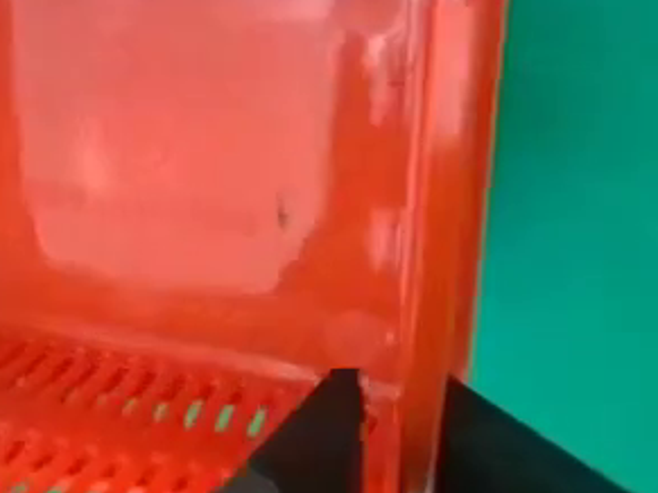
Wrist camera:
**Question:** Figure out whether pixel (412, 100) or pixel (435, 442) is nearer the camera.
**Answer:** pixel (435, 442)

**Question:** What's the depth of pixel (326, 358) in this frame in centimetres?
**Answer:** about 17 cm

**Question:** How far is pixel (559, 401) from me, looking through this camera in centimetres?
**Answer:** about 19 cm

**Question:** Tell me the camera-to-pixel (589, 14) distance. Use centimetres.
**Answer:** about 16 cm

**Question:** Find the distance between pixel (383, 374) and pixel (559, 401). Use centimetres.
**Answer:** about 6 cm

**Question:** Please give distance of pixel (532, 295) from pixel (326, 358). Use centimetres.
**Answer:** about 5 cm

